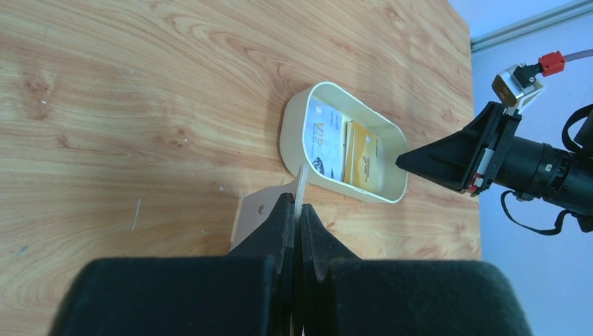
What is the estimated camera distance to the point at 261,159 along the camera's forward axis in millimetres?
299

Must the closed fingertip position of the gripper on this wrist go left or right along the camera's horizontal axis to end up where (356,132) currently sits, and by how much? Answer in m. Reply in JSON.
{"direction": "right", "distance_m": 0.070}

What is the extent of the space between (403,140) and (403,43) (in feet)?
0.706

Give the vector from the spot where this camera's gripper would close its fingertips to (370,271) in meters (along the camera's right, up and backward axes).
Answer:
(0.009, 0.007, 0.115)

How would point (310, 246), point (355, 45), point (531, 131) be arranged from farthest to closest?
1. point (531, 131)
2. point (355, 45)
3. point (310, 246)

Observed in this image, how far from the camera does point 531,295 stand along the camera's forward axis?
0.671 meters

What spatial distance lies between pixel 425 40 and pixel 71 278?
0.635 metres

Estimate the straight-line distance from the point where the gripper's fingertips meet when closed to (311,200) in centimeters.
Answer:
19.1

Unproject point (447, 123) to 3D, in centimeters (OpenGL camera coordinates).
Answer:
(29.9, 9.7, -61.6)

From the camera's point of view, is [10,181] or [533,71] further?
[533,71]

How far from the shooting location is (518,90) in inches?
12.87

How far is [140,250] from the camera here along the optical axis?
0.721ft

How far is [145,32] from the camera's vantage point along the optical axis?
0.235 m

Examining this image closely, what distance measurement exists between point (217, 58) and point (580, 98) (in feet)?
2.583

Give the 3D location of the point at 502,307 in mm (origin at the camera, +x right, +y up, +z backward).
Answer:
(21, -15, -32)

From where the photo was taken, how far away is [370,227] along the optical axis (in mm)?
410

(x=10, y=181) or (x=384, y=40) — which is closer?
(x=10, y=181)

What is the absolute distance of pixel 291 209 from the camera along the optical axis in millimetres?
125

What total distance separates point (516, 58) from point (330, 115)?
2.242 ft

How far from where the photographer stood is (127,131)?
0.221 m

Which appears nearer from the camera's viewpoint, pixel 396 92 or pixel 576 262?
pixel 396 92

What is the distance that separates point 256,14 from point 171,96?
13.5cm

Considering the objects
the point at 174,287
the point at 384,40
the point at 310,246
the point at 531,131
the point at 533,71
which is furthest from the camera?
the point at 531,131

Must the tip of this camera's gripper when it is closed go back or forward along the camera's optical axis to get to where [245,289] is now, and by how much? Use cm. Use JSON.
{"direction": "back", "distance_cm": 11.3}

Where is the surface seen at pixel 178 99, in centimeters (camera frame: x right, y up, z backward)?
(-10.2, 5.9, -24.9)

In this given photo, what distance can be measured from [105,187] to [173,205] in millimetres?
49

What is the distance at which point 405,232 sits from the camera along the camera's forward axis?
1.539 ft
